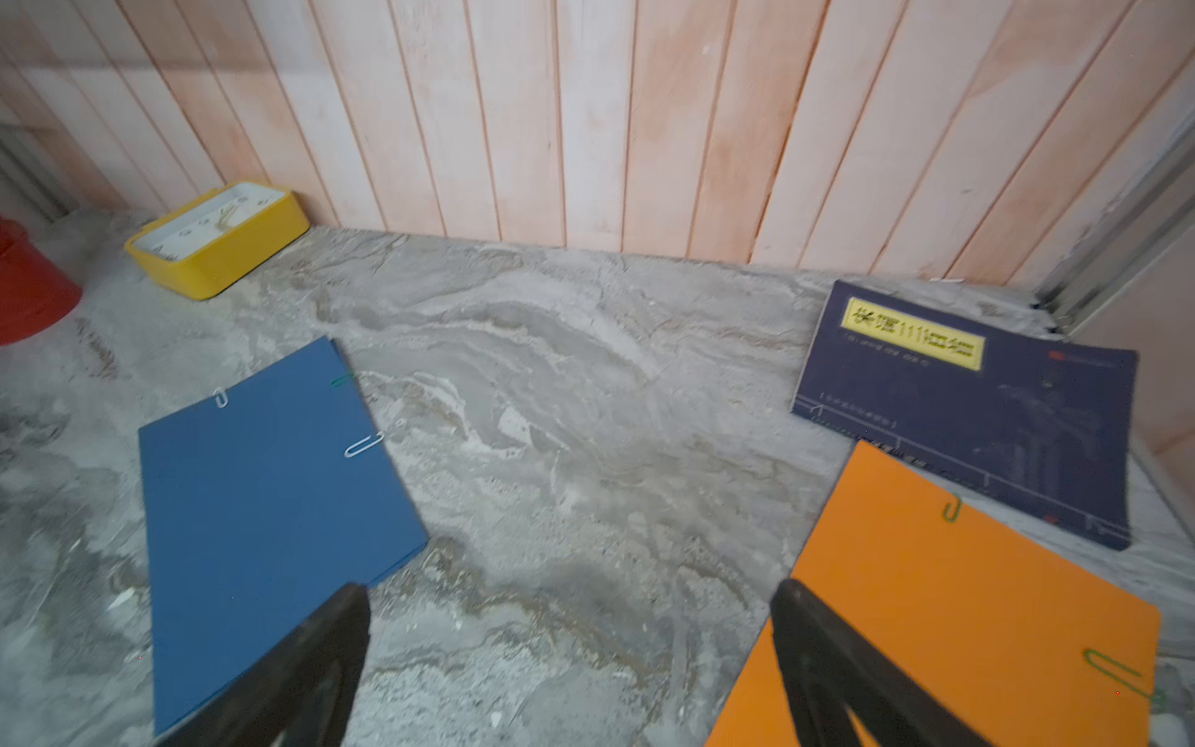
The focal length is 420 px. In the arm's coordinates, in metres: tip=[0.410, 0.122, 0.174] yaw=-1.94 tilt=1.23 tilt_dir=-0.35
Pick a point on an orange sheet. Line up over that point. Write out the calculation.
Orange sheet: at (985, 615)
Spot straight below the gripper: (593, 710)
Offset right in the picture ≈ 0.216 m
Offset up in the picture ≈ 0.038 m
Picture right, in the arm's axes = (cos(yaw), sin(yaw)) = (cos(-1.94), sin(-1.94)) = (-0.361, -0.933)
Picture up, in the arm's axes = (-sin(yaw), cos(yaw)) = (0.933, -0.361)
Move = offset right * picture right + offset up * picture up = 0.216 * (-0.361, -0.933) + 0.038 * (0.933, -0.361) = (-0.043, -0.215) m
Goal = tip + move = (0.410, 0.122) + (-0.043, -0.215) = (0.367, -0.093) m
Length of the move = sqrt((-0.043)^2 + (-0.215)^2) = 0.219 m
Lined up to begin with (within 0.02 m)? 0.219 >= 0.02, so no
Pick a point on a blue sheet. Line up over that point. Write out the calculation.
Blue sheet: at (276, 520)
Spot straight below the gripper: (593, 710)
Offset right in the picture ≈ -0.215 m
Offset up in the picture ≈ 0.096 m
Picture right, in the arm's axes = (cos(yaw), sin(yaw)) = (cos(-1.94), sin(-1.94)) = (-0.361, -0.933)
Picture up, in the arm's axes = (-sin(yaw), cos(yaw)) = (0.933, -0.361)
Move = offset right * picture right + offset up * picture up = -0.215 * (-0.361, -0.933) + 0.096 * (0.933, -0.361) = (0.167, 0.166) m
Goal = tip + move = (0.410, 0.122) + (0.167, 0.166) = (0.577, 0.288) m
Length of the move = sqrt(0.167^2 + 0.166^2) = 0.235 m
Lined up to begin with (within 0.02 m)? 0.235 >= 0.02, so no
